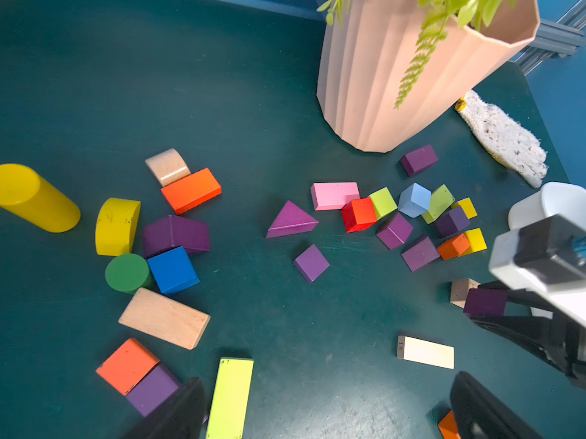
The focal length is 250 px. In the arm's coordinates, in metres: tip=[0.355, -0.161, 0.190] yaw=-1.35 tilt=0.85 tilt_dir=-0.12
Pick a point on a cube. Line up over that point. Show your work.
Cube: at (172, 269)
Going straight down, the gripper lands at: (264, 348)
Gap right in the image ≈ -0.086 m
Gap up in the image ≈ 0.062 m
Image right, in the arm's axes = (cos(yaw), sin(yaw)) = (cos(-1.35), sin(-1.35)) = (0.219, -0.976)
Image up, in the arm's axes = (-sin(yaw), cos(yaw)) = (0.976, 0.219)
Move = gap right × image right + gap up × image up = -0.086 × (0.219, -0.976) + 0.062 × (0.976, 0.219) = (0.042, 0.098) m
New position = tip + move = (0.355, -0.161) + (0.042, 0.098) = (0.397, -0.063) m
Distance to move = √(0.042² + 0.098²) = 0.107 m
Lined up before the move (within 0.02 m)? 0.107 ≥ 0.02, so no
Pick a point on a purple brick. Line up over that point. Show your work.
Purple brick: at (310, 261)
Going straight down, the gripper lands at: (264, 348)
Gap right in the image ≈ 0.041 m
Gap up in the image ≈ 0.082 m
Image right, in the arm's axes = (cos(yaw), sin(yaw)) = (cos(-1.35), sin(-1.35)) = (0.219, -0.976)
Image up, in the arm's axes = (-sin(yaw), cos(yaw)) = (0.976, 0.219)
Move = gap right × image right + gap up × image up = 0.041 × (0.219, -0.976) + 0.082 × (0.976, 0.219) = (0.089, -0.022) m
New position = tip + move = (0.355, -0.161) + (0.089, -0.022) = (0.444, -0.183) m
Distance to move = √(0.089² + (-0.022)²) = 0.092 m
Lined up before the move (within 0.02 m)? 0.092 ≥ 0.02, so no
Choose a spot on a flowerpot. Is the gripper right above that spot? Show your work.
Flowerpot: at (369, 49)
Going straight down, the gripper lands at: (264, 348)
Gap right in the image ≈ 0.058 m
Gap up in the image ≈ 0.244 m
Image right, in the arm's axes = (cos(yaw), sin(yaw)) = (cos(-1.35), sin(-1.35)) = (0.219, -0.976)
Image up, in the arm's axes = (-sin(yaw), cos(yaw)) = (0.976, 0.219)
Move = gap right × image right + gap up × image up = 0.058 × (0.219, -0.976) + 0.244 × (0.976, 0.219) = (0.251, -0.003) m
New position = tip + move = (0.355, -0.161) + (0.251, -0.003) = (0.606, -0.164) m
Distance to move = √(0.251² + (-0.003)²) = 0.251 m
Lined up (within 0.02 m)? 0.251 ≥ 0.02, so no
